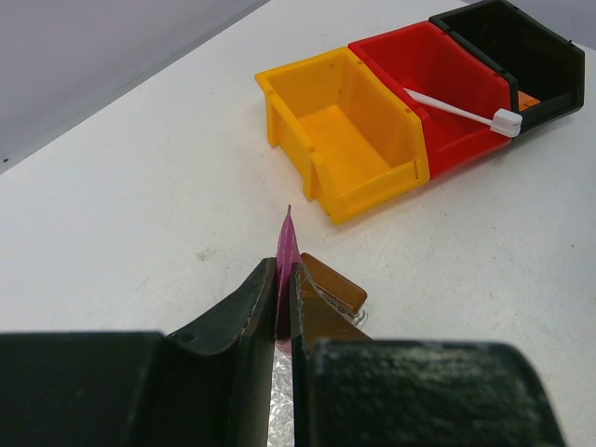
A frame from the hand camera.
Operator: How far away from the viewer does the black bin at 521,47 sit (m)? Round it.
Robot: 0.47
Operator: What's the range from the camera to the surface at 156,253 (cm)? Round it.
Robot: 37
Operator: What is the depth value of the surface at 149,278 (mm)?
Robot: 356
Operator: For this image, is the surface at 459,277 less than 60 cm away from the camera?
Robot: Yes.
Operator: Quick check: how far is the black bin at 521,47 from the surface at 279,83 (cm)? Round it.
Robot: 33
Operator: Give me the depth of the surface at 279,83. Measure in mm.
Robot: 406
